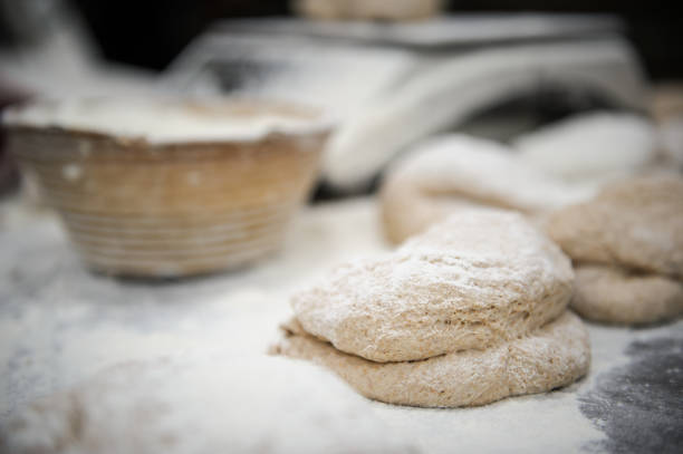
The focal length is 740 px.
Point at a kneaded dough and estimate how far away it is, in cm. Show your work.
Location: (461, 367)
Edges: (273, 351), (588, 363)
Size in the image = √((588 - 273)² + (363 - 351)²) = 315 px
Real size ≈ 17.2 cm
Depth = focal length × real size / size in the image = 740 × 17.2 / 315 = 40.4 cm
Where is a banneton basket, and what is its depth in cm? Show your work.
Location: (171, 177)
Edges: (21, 166), (311, 184)
Size in the image = √((311 - 21)² + (184 - 166)²) = 291 px
Real size ≈ 20.7 cm
Depth = focal length × real size / size in the image = 740 × 20.7 / 291 = 52.6 cm
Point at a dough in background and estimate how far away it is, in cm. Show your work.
Location: (465, 185)
Edges: (381, 190), (590, 187)
Size in the image = √((590 - 381)² + (190 - 187)²) = 209 px
Real size ≈ 16.4 cm
Depth = focal length × real size / size in the image = 740 × 16.4 / 209 = 58.1 cm
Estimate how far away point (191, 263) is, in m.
0.543
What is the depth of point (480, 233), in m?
0.446
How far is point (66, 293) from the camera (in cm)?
53.5
